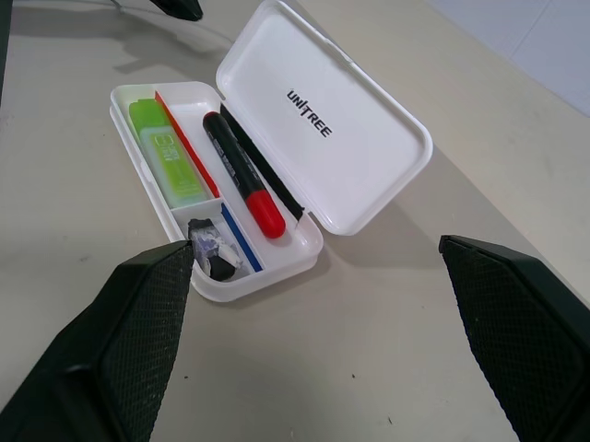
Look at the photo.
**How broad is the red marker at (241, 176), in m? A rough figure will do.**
0.02 m

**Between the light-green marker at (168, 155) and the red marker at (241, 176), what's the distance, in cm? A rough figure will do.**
The distance is about 6 cm.

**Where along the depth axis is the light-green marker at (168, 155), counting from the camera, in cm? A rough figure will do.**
Close to 27 cm.

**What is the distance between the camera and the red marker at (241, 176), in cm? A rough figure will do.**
Depth: 28 cm.

